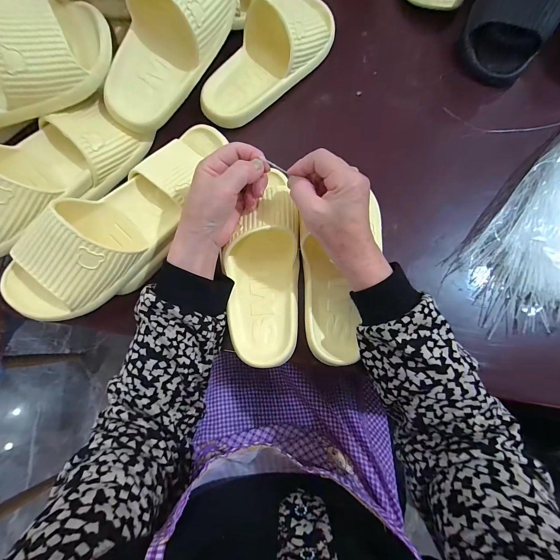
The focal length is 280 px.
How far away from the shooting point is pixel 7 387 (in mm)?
1037

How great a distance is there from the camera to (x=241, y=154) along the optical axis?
0.285 m

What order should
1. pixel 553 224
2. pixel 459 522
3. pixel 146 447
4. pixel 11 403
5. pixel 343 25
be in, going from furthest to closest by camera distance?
pixel 11 403, pixel 343 25, pixel 553 224, pixel 146 447, pixel 459 522

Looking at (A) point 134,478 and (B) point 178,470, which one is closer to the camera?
(A) point 134,478

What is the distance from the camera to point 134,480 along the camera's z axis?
0.759 ft

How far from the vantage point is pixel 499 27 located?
0.392 meters

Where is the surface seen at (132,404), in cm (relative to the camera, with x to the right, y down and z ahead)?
(-14.9, 12.5, 28.1)

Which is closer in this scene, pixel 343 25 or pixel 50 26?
pixel 50 26

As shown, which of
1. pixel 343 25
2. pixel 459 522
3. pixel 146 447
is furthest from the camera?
pixel 343 25

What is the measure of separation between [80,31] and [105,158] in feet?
0.505

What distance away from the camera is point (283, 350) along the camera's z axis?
1.076 feet

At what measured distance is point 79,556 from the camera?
0.178 metres

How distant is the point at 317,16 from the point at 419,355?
0.493m

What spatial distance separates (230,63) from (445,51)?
13.30 inches

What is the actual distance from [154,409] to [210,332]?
0.305 feet

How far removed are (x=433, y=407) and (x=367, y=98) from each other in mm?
438

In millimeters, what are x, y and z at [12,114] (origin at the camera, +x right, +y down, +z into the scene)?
(-318, -197, 319)

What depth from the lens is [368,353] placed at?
310mm

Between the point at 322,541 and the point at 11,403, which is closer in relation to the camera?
the point at 322,541

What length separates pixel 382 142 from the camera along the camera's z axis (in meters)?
0.434

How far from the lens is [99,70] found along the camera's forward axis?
13.14 inches

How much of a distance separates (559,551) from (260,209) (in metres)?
0.358

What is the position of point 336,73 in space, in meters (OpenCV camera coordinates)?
(0.090, -0.329, 0.438)
